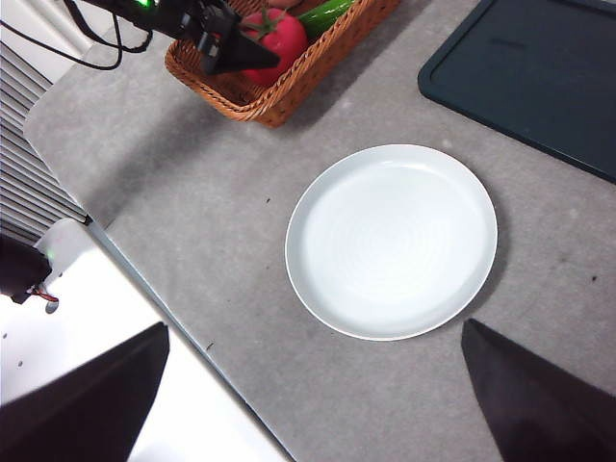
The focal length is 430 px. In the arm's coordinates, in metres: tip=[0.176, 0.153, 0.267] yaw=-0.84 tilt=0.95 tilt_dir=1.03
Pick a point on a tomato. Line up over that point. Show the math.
Tomato: pixel (278, 38)
Spot straight below the gripper: (437, 423)
Gap right in the picture ~ -0.105 m
Gap up in the picture ~ 0.368 m
Picture right, in the arm's axes = (cos(yaw), sin(yaw)) = (cos(-0.84), sin(-0.84)) = (0.667, -0.745)
Picture up, in the arm's axes = (-sin(yaw), cos(yaw)) = (0.745, 0.667)
Move = gap right * picture right + gap up * picture up = -0.105 * (0.667, -0.745) + 0.368 * (0.745, 0.667) = (0.204, 0.324) m
New position = tip + move = (0.176, 0.153) + (0.204, 0.324) = (0.380, 0.477) m
Length of the move = sqrt(0.204**2 + 0.324**2) = 0.383 m
Lined up already (within 0.02 m)? 0.383 >= 0.02, so no
